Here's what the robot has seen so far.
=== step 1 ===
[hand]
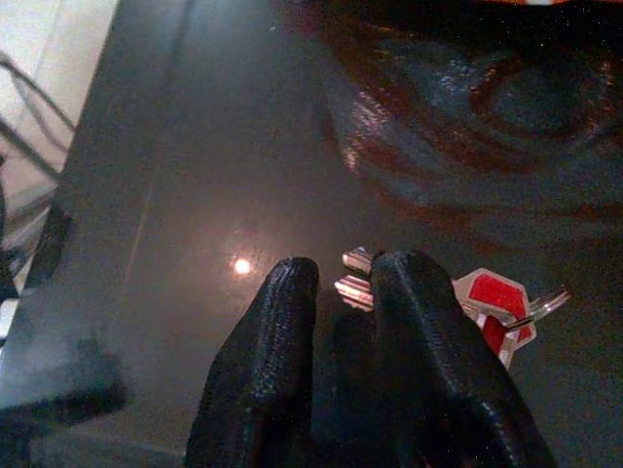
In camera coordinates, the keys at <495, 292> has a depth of 0.13m.
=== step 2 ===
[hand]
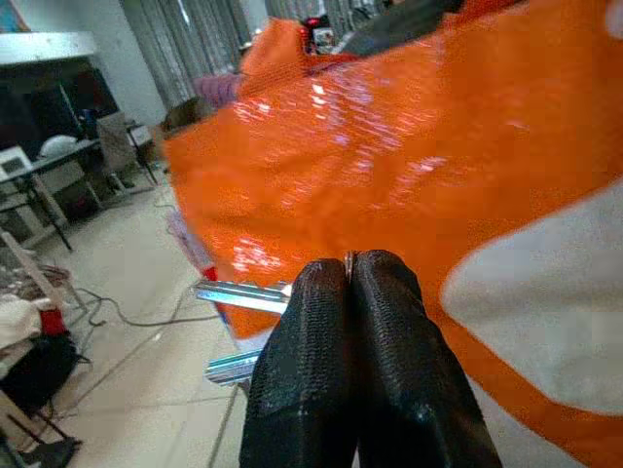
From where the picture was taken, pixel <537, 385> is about 0.19m away.
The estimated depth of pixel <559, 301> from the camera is 0.17m.
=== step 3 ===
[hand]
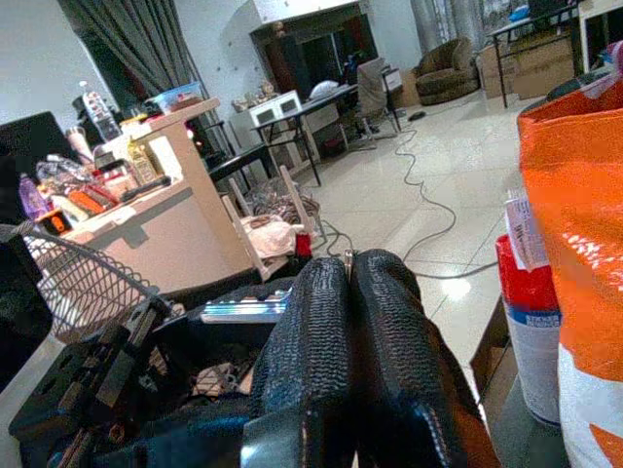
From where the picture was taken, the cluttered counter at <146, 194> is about 1.20m away.
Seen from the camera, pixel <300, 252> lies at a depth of 1.47m.
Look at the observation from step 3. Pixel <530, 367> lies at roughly 0.36m from the camera.
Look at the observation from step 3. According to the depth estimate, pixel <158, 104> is 1.24m from the camera.
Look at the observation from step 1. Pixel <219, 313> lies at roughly 0.15m from the camera.
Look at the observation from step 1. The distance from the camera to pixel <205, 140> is 0.18m.
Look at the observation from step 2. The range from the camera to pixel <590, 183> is 0.15m.
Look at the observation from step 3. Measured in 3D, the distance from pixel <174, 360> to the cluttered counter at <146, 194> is 1.15m.
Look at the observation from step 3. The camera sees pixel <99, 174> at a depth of 1.22m.
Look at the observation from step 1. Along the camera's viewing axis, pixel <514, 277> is 0.15m out.
